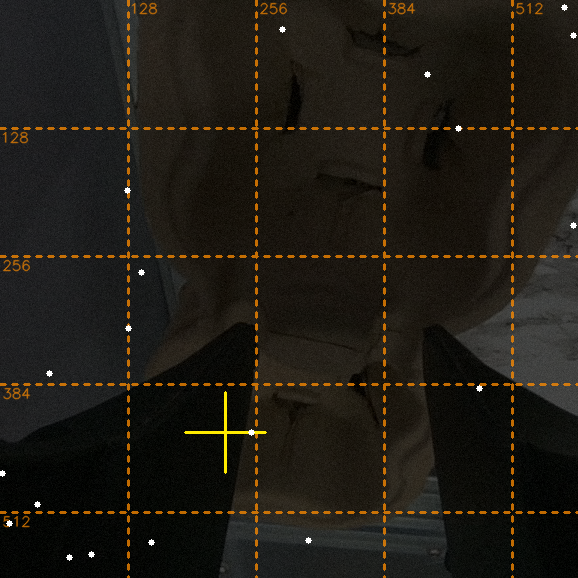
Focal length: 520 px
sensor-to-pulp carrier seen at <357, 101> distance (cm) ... 16
